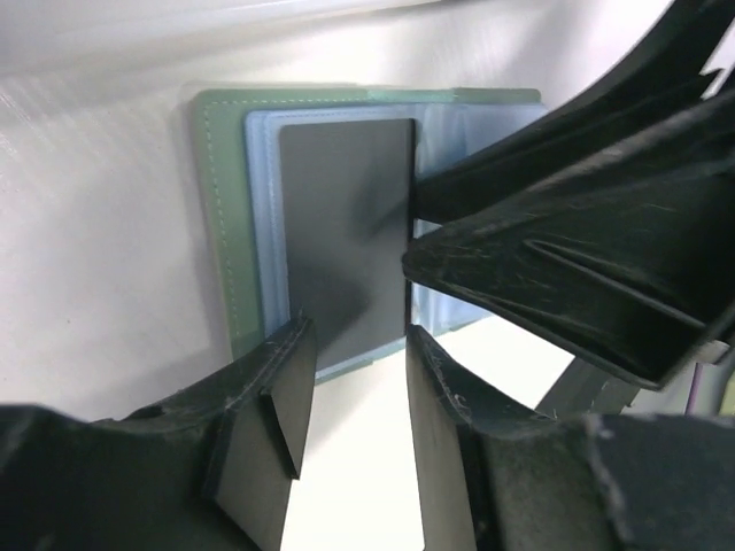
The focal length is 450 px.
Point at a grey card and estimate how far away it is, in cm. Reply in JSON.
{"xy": [346, 171], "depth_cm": 15.2}
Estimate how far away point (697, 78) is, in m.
0.124
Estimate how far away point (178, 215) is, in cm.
12.5
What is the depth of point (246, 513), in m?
0.074
